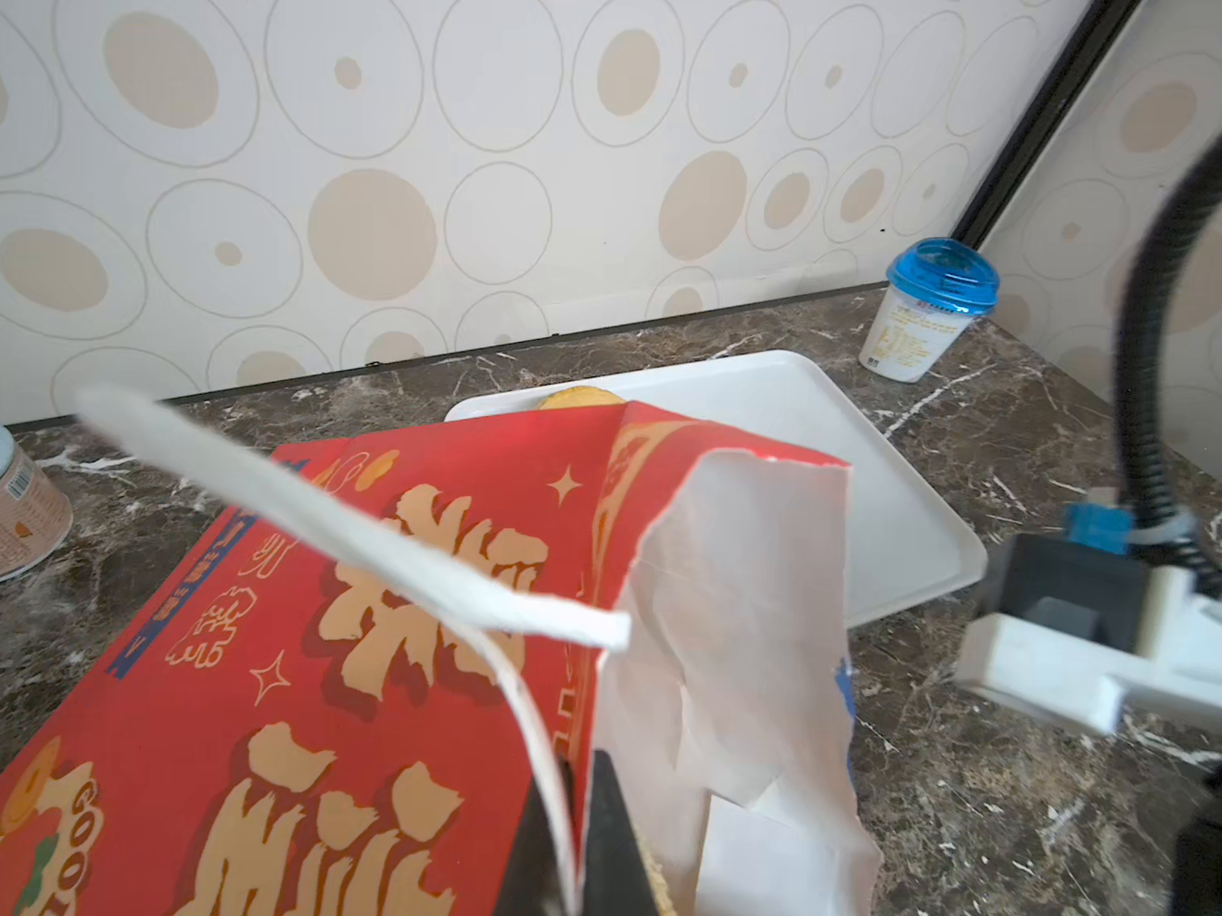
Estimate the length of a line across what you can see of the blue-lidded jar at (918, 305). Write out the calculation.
Physical size ≈ 8.9 cm
Endpoints: (888, 273), (952, 342)
Size in pixels = √((952 − 888)² + (342 − 273)²) = 94 px
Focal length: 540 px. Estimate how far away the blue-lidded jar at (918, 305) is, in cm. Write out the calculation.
Distance = focal length × physical size / size in pixels = 540 × 8.9 / 94 = 51.1 cm
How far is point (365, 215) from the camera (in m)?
0.443
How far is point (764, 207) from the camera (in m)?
0.596
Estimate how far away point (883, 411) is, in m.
0.533
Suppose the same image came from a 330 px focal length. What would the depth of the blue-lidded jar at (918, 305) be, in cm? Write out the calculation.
Distance = focal length × physical size / size in pixels = 330 × 8.9 / 94 = 31.2 cm
